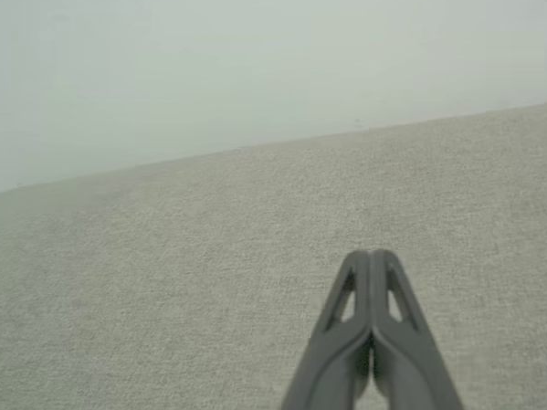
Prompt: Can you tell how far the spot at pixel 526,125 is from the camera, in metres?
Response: 0.378 metres.

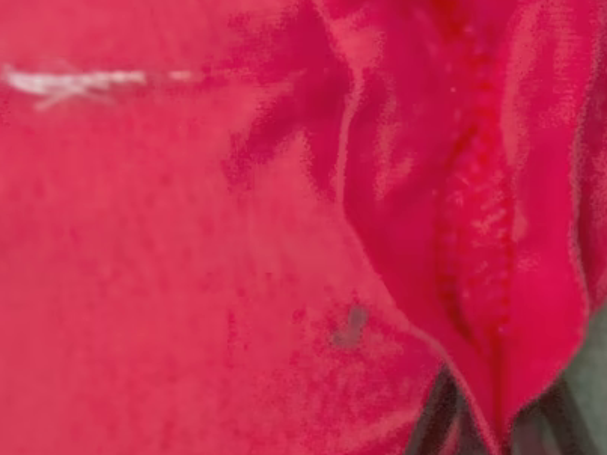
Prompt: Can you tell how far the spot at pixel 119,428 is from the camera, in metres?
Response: 0.110 metres.

